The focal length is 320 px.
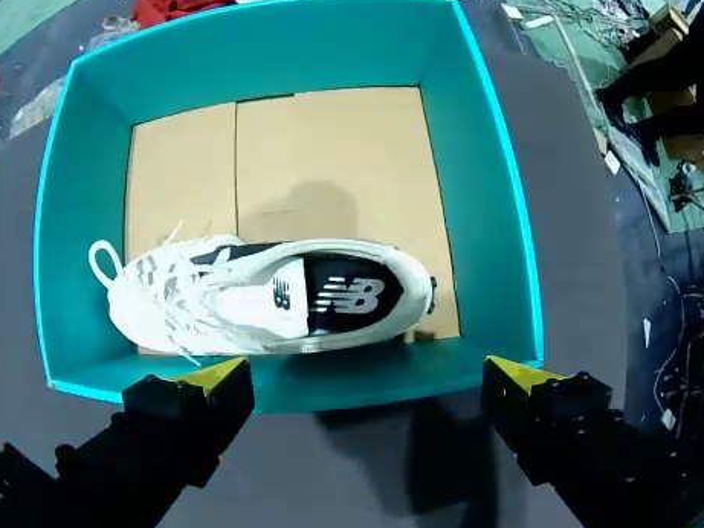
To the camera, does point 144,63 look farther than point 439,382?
Yes

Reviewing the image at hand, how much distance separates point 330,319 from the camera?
0.255m

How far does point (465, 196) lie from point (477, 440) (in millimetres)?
264

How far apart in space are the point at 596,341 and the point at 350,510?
1.195ft

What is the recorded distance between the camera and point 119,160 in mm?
288

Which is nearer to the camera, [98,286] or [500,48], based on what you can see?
[98,286]

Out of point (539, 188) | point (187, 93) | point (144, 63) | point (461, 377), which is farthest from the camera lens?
point (539, 188)

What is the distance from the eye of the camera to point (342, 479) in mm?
294

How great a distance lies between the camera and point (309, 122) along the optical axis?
1.049 ft

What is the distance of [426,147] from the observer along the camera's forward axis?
32.5cm

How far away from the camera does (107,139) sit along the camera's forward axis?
0.850ft

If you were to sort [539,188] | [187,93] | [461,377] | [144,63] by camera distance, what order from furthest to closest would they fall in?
[539,188] > [187,93] > [144,63] > [461,377]

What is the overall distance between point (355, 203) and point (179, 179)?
19.4 centimetres

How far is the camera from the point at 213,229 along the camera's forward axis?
30.6cm

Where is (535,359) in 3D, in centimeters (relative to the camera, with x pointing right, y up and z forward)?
(11.6, -6.3, 17.8)

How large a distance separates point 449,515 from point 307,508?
17.0 centimetres

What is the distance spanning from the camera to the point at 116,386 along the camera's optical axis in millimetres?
173

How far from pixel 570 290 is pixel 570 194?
0.403ft

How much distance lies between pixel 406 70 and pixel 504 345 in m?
0.287

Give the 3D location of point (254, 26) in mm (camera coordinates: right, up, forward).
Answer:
(-87, 200, 213)

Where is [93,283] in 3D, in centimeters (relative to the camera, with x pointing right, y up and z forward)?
(-24.8, -2.2, 23.8)

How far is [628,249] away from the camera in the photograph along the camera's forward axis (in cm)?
116.1

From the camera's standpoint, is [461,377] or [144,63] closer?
[461,377]
